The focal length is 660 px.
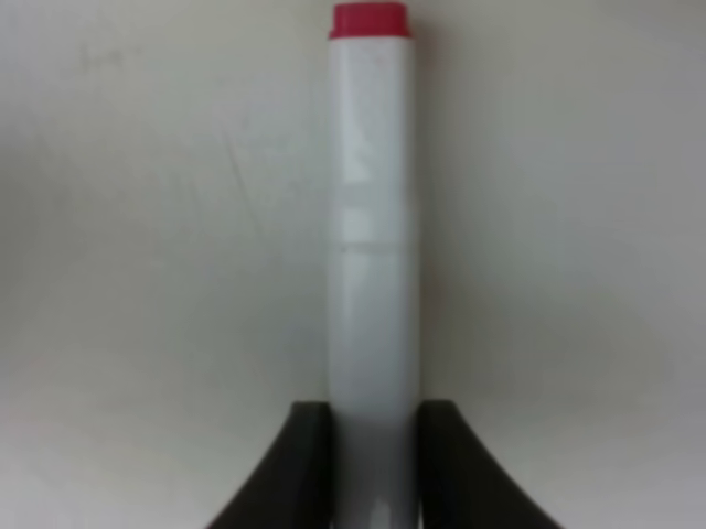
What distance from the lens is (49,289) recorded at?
0.421 feet

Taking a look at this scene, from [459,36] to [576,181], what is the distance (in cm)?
3.5

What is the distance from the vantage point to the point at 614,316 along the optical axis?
0.133m

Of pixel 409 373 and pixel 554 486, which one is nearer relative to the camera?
pixel 409 373

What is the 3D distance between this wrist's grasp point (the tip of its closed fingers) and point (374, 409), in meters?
0.009

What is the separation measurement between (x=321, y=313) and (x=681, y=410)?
0.076m

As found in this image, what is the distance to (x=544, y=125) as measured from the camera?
12.5 cm

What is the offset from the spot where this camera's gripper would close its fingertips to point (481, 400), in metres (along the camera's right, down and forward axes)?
(0.022, -0.004, 0.016)

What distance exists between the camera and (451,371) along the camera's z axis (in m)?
0.134

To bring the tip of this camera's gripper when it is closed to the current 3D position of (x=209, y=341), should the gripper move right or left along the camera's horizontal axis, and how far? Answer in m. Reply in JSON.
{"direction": "left", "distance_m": 0.033}

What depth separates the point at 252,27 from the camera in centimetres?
12.0

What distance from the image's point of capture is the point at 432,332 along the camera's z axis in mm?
132

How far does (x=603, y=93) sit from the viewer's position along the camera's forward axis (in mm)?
124

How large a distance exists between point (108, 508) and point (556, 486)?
90mm

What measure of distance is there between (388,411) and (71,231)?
0.224 feet

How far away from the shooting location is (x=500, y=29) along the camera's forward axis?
0.121 m

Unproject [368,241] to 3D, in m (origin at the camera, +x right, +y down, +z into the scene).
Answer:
(0.003, -0.005, 0.113)

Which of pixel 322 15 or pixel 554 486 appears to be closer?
pixel 322 15

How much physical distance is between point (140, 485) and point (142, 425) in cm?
1.0

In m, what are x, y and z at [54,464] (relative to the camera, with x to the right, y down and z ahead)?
(-0.060, 0.040, 0.136)

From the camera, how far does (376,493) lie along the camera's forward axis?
11.5 centimetres

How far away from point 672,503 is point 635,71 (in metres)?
0.078

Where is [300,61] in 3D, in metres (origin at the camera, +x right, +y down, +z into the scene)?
(-0.009, -0.038, 0.121)
